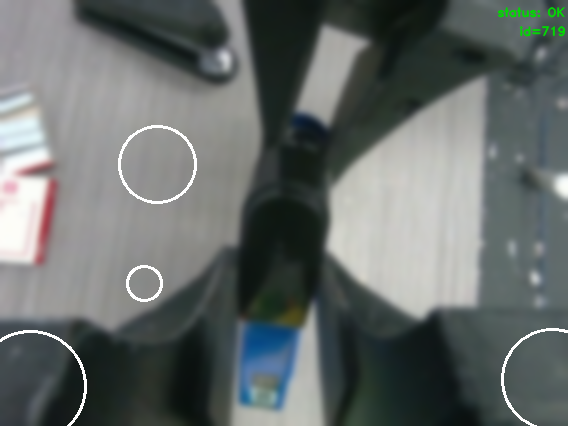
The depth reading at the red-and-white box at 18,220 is eleven inches.
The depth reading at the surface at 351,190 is thirteen inches.
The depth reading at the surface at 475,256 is thirteen inches.
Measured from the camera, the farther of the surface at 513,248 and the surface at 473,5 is the surface at 513,248.
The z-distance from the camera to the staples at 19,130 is twelve inches.
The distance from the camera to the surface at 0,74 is thirteen inches.
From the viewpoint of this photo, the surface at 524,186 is fourteen inches away.
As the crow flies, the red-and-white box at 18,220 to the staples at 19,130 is three inches.
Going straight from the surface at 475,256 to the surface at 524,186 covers three inches.
